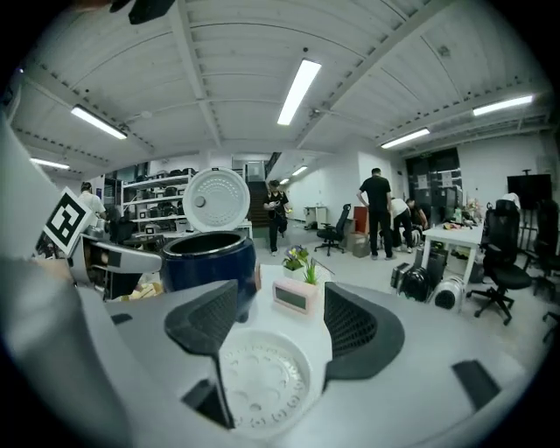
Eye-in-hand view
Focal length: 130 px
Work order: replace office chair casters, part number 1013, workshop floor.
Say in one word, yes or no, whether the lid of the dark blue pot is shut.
No

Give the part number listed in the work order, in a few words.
Part number 1013

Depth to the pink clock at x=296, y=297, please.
about 34 centimetres

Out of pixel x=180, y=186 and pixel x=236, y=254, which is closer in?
pixel x=236, y=254

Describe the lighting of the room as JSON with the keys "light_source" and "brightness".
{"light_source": "ceiling strip lights", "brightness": "bright"}

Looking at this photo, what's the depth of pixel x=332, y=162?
about 369 centimetres

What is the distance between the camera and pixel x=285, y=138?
about 312 centimetres

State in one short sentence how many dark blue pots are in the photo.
There is one dark blue pot.

